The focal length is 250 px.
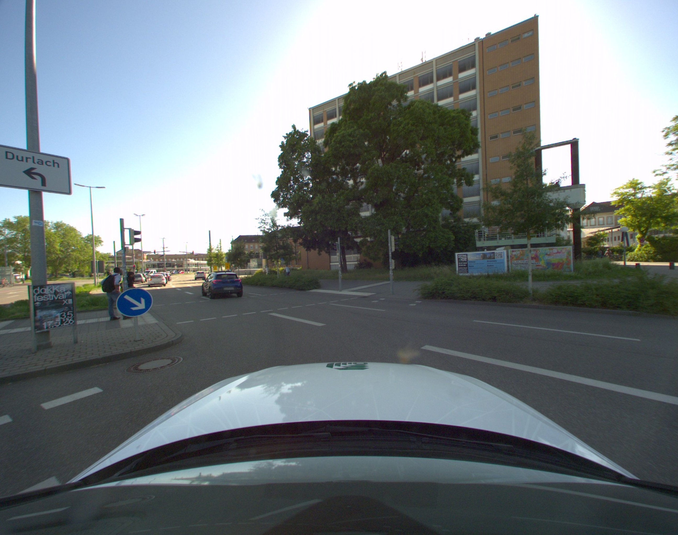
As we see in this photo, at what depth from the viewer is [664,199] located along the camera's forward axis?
3012 centimetres

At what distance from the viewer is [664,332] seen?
5392 mm

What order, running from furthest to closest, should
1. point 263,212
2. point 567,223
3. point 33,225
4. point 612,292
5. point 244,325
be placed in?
1. point 33,225
2. point 263,212
3. point 567,223
4. point 612,292
5. point 244,325

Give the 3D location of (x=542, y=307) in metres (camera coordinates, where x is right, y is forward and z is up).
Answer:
(6.63, 8.48, -1.36)

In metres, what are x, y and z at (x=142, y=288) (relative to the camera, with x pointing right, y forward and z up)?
(-4.35, 5.47, -0.47)

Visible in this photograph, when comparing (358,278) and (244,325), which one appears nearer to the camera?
(244,325)

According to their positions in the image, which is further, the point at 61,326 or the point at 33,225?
the point at 33,225

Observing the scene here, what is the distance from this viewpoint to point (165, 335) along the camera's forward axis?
229 inches

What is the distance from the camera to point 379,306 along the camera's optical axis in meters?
10.0

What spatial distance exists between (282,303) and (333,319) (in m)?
4.70

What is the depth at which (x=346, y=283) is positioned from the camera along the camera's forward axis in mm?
21880

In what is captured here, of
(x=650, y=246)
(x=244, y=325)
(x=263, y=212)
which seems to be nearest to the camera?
(x=244, y=325)

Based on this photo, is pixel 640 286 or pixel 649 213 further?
pixel 649 213

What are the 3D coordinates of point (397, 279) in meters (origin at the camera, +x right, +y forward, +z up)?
(4.44, 20.81, -1.13)

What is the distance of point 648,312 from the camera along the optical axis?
22.8 feet

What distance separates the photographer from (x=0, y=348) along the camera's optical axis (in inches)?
202

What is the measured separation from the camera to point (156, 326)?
696cm

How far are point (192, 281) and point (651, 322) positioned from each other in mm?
47520

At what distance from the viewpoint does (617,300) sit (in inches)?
295

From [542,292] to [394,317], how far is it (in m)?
5.48

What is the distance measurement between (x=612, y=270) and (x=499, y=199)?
483 inches

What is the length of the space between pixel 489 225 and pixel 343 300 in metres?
7.06

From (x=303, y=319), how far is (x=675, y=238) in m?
43.7
